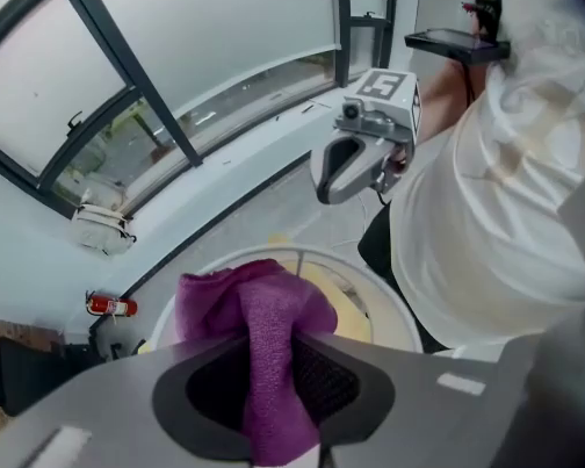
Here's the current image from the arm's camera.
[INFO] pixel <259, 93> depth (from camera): 117.7 cm
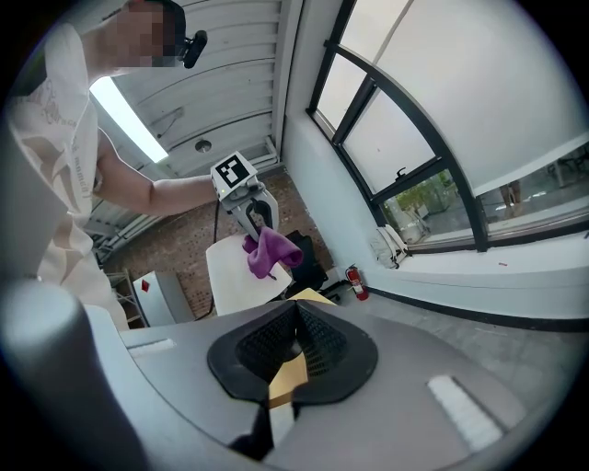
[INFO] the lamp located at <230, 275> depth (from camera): 27.7 cm
